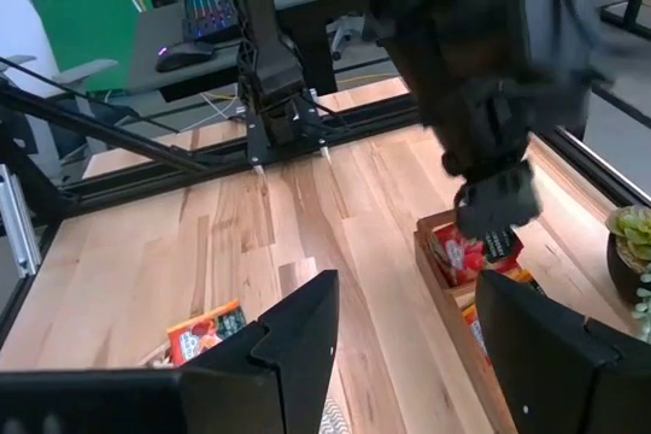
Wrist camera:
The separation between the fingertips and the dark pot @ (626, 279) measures 32 cm.
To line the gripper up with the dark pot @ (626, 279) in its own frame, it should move 21 cm right and 12 cm down.
